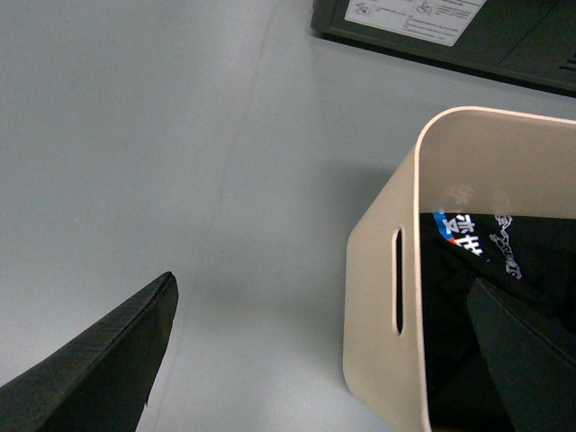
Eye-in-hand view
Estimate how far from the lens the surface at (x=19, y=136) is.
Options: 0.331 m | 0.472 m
0.472 m
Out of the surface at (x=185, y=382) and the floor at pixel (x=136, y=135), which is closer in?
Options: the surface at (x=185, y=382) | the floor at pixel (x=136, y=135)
the surface at (x=185, y=382)
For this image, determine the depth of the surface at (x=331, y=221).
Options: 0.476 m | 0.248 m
0.476 m
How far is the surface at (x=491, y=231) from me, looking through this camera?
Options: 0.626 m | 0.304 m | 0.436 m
0.436 m
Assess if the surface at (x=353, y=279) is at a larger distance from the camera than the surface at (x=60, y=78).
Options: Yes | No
No
